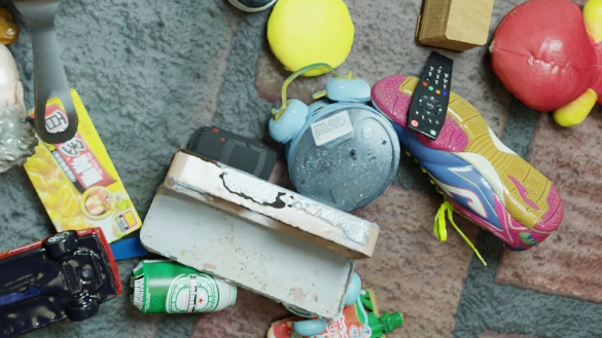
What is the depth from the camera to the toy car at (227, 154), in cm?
96.2
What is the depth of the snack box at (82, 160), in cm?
92.0
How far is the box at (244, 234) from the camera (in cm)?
92.3
